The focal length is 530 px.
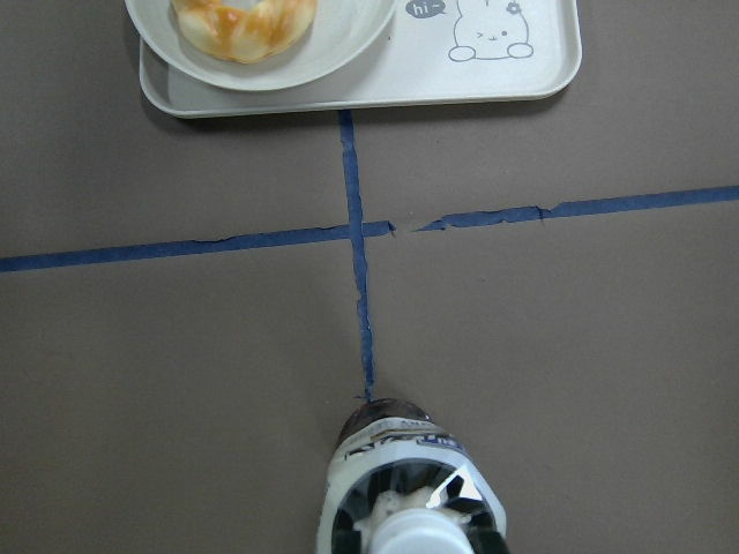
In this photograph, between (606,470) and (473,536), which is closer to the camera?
(473,536)

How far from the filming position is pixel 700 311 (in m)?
0.353

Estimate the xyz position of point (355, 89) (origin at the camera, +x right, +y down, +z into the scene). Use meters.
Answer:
(-0.011, -0.132, 0.378)

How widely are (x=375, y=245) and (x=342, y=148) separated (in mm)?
74

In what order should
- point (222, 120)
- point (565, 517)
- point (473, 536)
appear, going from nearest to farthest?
point (473, 536)
point (565, 517)
point (222, 120)

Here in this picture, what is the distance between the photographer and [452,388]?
1.145 ft

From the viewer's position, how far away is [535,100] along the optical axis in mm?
378

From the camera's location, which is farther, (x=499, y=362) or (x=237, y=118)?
(x=237, y=118)

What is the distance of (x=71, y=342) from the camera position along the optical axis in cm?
35.9

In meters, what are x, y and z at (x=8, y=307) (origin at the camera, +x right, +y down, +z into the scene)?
(-0.247, 0.022, 0.363)

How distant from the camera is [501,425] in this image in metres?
0.345

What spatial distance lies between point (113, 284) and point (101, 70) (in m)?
0.159

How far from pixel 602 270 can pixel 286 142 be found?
23.4 cm

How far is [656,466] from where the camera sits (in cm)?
33.9

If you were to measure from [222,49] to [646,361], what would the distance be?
0.350 metres

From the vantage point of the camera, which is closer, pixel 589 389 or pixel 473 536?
pixel 473 536

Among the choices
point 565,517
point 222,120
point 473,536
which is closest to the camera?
point 473,536

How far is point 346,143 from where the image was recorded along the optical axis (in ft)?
1.233

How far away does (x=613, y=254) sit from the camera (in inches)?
14.17

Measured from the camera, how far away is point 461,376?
35.0cm

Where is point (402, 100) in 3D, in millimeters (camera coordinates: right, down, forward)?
(22, -121, 369)

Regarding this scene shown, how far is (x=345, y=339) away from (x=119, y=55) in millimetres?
266

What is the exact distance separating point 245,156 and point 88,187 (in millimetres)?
112
